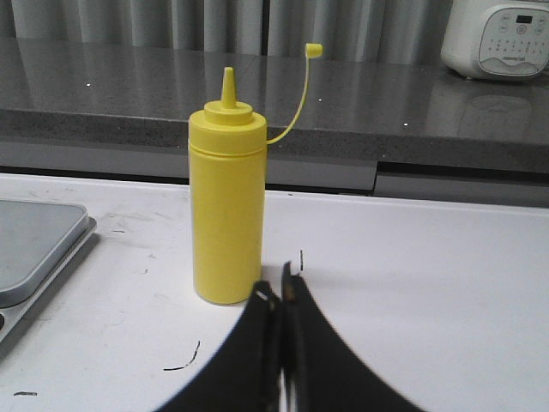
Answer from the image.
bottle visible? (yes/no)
yes
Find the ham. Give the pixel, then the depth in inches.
not visible
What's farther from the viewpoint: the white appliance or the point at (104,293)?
the white appliance
